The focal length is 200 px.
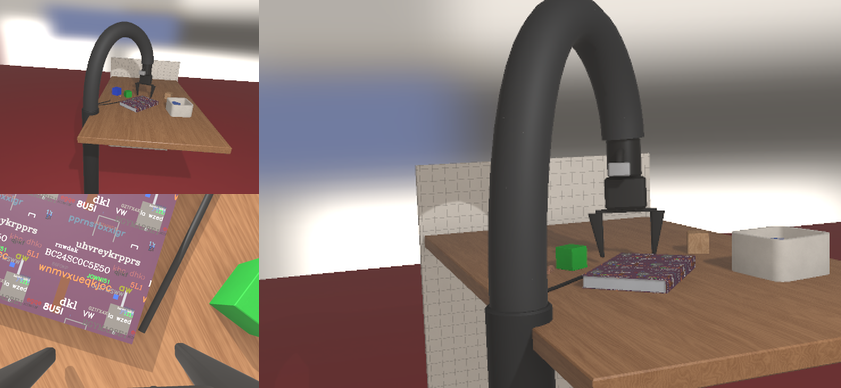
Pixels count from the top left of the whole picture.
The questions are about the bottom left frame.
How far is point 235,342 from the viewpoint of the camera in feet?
0.52

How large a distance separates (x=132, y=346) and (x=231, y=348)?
7.8 cm

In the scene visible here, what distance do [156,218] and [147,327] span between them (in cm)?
8.1

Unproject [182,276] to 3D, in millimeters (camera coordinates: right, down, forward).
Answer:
(43, -12, 162)

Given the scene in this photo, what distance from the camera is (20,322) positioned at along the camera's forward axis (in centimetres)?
16.1

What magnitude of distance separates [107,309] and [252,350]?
0.12 m

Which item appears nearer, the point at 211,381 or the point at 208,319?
the point at 211,381

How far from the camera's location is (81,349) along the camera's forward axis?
6.30 inches

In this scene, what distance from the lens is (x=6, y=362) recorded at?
0.524 feet

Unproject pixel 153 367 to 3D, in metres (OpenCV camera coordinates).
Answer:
(0.019, 0.061, 0.159)

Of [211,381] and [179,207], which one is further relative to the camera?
[179,207]

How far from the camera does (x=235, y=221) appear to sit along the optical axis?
0.16 metres

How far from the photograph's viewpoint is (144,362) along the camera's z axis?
0.16 meters

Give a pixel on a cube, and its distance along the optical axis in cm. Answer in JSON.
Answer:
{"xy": [244, 297], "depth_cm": 12.1}

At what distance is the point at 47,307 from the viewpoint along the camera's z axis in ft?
0.46

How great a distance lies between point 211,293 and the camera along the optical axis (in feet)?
0.53

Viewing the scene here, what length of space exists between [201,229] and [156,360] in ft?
0.36

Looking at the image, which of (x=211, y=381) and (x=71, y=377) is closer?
(x=211, y=381)
